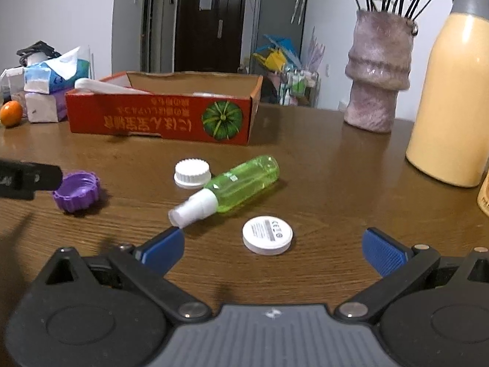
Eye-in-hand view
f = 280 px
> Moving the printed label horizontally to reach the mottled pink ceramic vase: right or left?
Right
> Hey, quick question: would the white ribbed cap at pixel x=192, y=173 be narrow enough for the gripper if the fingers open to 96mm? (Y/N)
Y
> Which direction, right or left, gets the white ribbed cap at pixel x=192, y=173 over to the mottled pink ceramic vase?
Right
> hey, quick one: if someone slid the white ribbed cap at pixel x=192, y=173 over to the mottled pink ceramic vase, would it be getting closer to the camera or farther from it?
Farther
